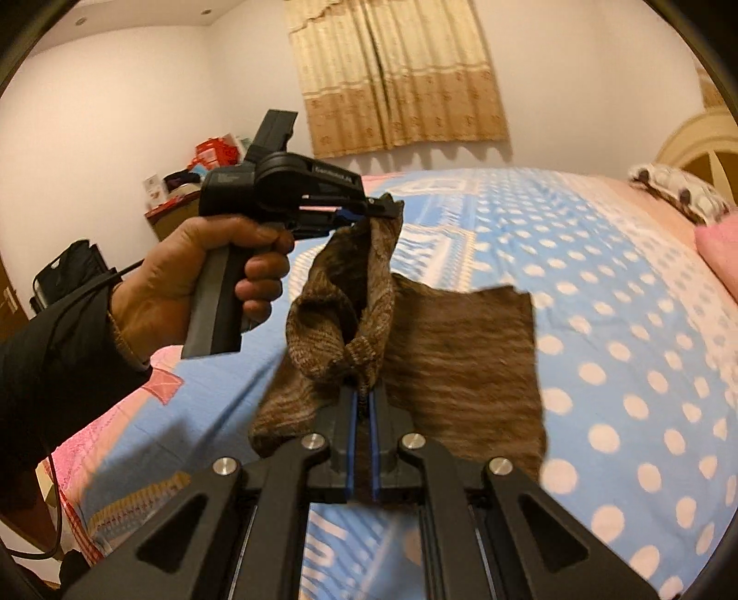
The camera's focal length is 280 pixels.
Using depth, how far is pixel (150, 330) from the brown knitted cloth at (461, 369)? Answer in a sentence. The estimated distance from the brown knitted cloth at (461, 369) to pixel (150, 330) is 9.7 inches.
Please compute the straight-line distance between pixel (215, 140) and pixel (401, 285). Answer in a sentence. In the real scene, pixel (215, 140) and pixel (401, 285) are separated by 91.5 inches, point to point.
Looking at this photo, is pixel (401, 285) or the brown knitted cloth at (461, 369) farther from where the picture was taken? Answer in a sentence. Seen from the camera, of pixel (401, 285) and the brown knitted cloth at (461, 369) the further one is pixel (401, 285).
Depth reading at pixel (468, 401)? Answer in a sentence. In camera coordinates, pixel (468, 401) has a depth of 8.2 inches.
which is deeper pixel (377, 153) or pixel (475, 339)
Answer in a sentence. Of pixel (377, 153) and pixel (475, 339), the more remote from the camera is pixel (377, 153).
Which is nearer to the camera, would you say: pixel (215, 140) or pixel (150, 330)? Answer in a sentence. Weighing pixel (215, 140) against pixel (150, 330) for camera distance, the nearer is pixel (150, 330).
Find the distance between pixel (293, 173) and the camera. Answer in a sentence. Pixel (293, 173) has a depth from the camera of 5.9 inches.
